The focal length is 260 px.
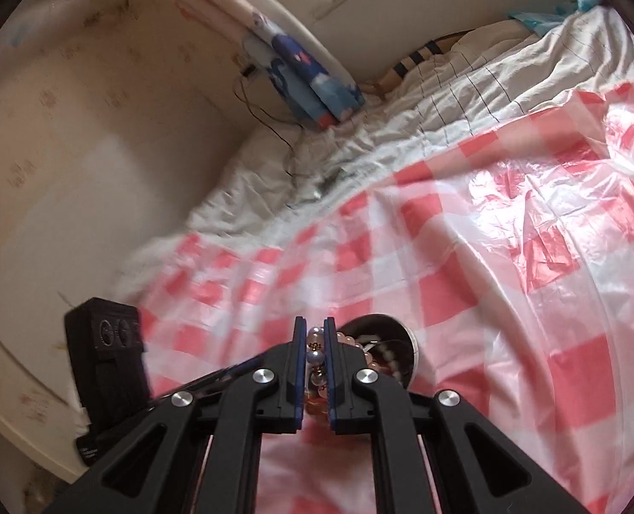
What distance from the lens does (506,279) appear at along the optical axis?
6.42 inches

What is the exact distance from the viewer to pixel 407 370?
0.559 feet

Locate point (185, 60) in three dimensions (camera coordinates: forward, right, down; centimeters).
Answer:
(88.1, -63.6, -96.2)

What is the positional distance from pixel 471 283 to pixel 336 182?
17.62 inches

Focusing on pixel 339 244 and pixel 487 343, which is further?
pixel 339 244

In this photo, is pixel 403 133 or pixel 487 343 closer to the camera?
pixel 487 343

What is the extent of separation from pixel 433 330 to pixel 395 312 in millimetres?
50

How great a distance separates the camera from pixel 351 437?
18.3 centimetres

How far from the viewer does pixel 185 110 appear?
0.952m

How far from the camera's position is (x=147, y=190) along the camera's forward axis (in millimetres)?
785

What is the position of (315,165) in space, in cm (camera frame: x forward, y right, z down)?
(73.8, -0.4, -26.9)

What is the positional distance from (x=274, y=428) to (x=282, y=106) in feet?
3.550

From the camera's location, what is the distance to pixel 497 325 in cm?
15.5

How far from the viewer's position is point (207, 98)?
3.398ft

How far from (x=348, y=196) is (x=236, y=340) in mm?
328

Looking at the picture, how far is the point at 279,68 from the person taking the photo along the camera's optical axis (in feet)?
2.188

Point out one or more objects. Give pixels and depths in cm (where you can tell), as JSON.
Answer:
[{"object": "wall", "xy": [78, 126]}, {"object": "bowl", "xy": [411, 352], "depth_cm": 16.8}, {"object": "plastic sheet", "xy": [504, 231], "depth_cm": 20.4}, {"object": "bed", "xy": [462, 96], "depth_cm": 41.6}, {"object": "bead bracelet", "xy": [316, 359]}, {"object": "curtain", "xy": [309, 87], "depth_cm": 70.5}]

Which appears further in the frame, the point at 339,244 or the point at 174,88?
the point at 174,88
